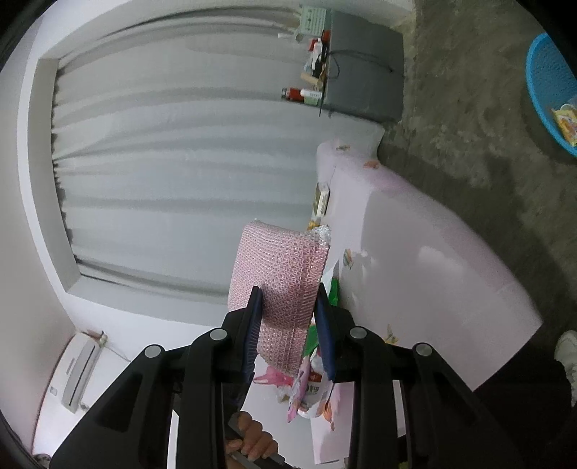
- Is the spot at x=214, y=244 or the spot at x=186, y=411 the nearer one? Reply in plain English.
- Measured from the camera, the closer of the spot at x=214, y=244 and the spot at x=186, y=411 is the spot at x=186, y=411.
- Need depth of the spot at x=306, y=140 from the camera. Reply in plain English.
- In camera coordinates, the spot at x=306, y=140 has a depth of 105.9 cm.
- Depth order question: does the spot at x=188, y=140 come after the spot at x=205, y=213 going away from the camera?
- No
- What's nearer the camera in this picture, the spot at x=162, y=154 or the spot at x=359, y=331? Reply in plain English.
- In the comparison between the spot at x=162, y=154 and the spot at x=359, y=331, the closer to the camera is the spot at x=359, y=331.
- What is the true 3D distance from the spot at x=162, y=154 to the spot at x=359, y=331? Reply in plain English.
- A straight line from the spot at x=162, y=154 to the spot at x=359, y=331 would be 128.9 cm long.
